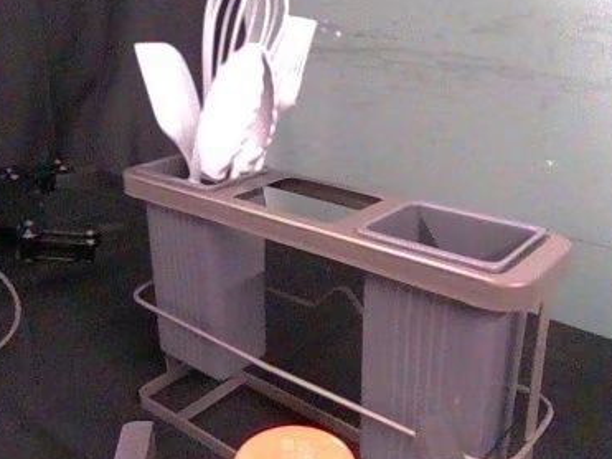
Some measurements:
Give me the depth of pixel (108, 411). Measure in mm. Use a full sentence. The camera is separated from pixel (108, 411) by 423 millimetres.
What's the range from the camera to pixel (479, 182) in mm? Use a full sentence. The distance between the lens and pixel (479, 182) is 875 millimetres.
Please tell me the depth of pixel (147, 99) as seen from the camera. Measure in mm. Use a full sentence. In camera coordinates, pixel (147, 99) has a depth of 1000 millimetres.
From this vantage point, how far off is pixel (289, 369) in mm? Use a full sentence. The image puts pixel (289, 369) at a depth of 480 millimetres.
